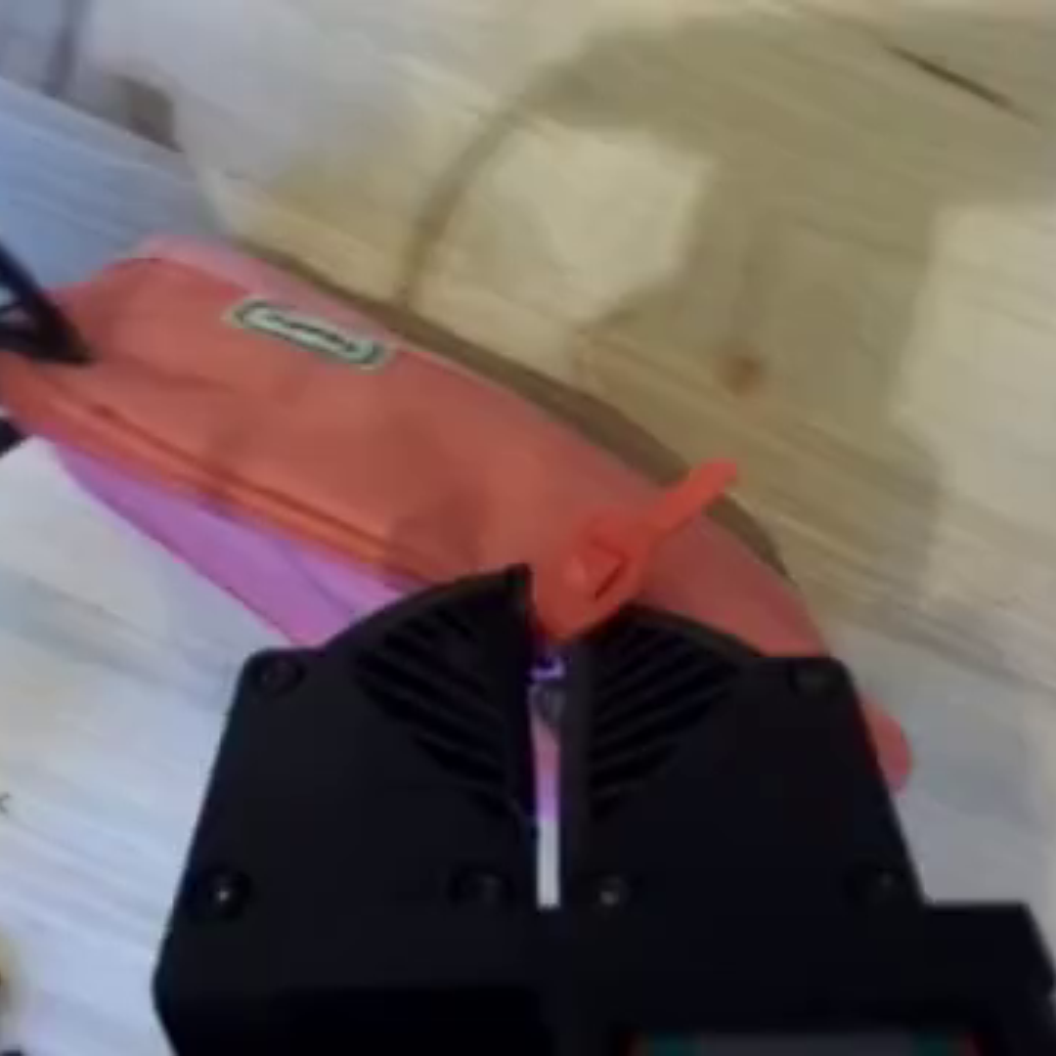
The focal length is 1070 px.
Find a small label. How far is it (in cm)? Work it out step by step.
Position in the image: (262, 318)
Opposite edges: (240, 307), (389, 360)
Span in pixels = √((389 - 240)² + (360 - 307)²) = 158 px
Actual span ≈ 3.6 cm
Depth = focal length × actual span / span in pixels = 1070 × 3.6 / 158 = 24.4 cm
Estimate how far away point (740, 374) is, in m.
0.282
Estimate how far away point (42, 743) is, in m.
0.344
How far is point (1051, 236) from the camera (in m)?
0.264
